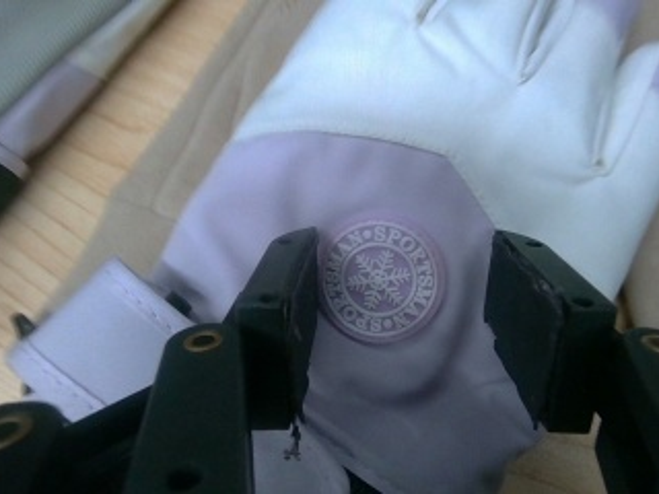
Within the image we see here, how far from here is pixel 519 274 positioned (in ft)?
0.250

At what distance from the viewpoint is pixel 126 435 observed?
2.41 inches

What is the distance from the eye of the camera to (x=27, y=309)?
0.148 meters

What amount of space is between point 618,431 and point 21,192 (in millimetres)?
189

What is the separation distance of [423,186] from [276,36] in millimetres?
116

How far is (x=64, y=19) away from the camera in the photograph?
0.163 m

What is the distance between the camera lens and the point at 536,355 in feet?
0.232

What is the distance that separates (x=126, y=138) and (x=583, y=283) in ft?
0.524

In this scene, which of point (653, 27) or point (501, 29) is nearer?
point (501, 29)

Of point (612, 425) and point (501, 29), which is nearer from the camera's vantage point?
point (612, 425)

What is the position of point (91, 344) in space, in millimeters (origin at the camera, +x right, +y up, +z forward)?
(-52, -22, 101)

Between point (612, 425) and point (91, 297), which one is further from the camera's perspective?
point (91, 297)

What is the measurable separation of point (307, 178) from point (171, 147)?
0.087m

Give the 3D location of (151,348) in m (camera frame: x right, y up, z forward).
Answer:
(-0.037, -0.022, 0.097)

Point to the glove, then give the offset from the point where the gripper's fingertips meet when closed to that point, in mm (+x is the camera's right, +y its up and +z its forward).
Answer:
(408, 186), offset (1, 22, -15)

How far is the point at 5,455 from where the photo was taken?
50 mm

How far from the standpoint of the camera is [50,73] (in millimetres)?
156

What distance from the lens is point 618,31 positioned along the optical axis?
125 mm
